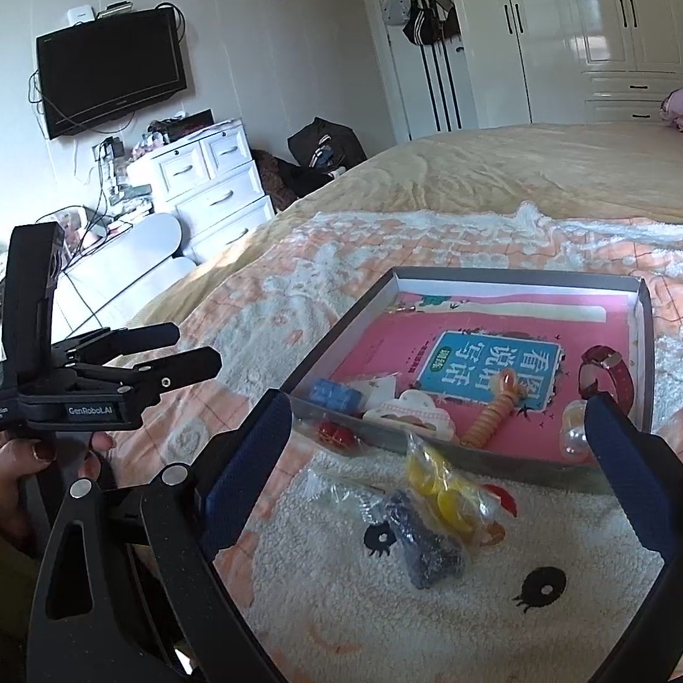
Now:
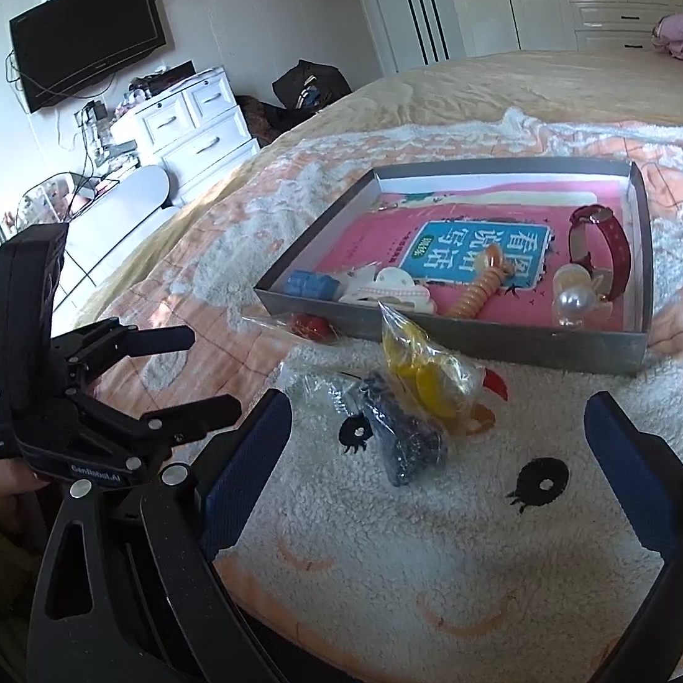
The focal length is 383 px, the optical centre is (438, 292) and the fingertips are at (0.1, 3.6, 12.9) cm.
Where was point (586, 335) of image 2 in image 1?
[590, 469]
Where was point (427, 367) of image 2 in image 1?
[448, 492]
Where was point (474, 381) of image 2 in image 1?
[490, 509]
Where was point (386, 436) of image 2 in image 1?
[411, 549]
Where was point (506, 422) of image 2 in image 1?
[515, 537]
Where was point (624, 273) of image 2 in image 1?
[626, 407]
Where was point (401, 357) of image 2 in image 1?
[424, 479]
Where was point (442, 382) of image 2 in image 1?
[461, 506]
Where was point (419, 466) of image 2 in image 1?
[440, 575]
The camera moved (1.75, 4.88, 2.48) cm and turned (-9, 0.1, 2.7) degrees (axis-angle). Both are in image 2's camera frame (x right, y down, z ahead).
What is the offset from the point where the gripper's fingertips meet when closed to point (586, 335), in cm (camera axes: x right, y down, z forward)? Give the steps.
In image 1: (590, 469)
Lens distortion: too large to triangulate
Depth by eye ≈ 19.7 cm
Right of the camera ≈ 8.1 cm
Down from the camera ≈ 2.4 cm
From the fingertips = (right, down, depth) - fingertips = (8.1, 2.4, 19.7) - (0.1, 3.6, 12.9) = (8.0, -1.2, 6.8) cm
Between the fingers? no
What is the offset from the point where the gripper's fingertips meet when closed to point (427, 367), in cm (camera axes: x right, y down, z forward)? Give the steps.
In image 1: (448, 492)
Lens distortion: too large to triangulate
Depth by eye ≈ 21.3 cm
Right of the camera = (x - centre x) × depth / focal length = (427 - 438) × 21.3 / 383 = -0.6 cm
Down from the camera = (y - centre y) × depth / focal length = (367 - 292) × 21.3 / 383 = 4.2 cm
From the fingertips = (right, down, depth) - fingertips = (-0.6, 4.2, 21.3) - (0.1, 3.6, 12.9) = (-0.7, 0.6, 8.4) cm
Between the fingers? no
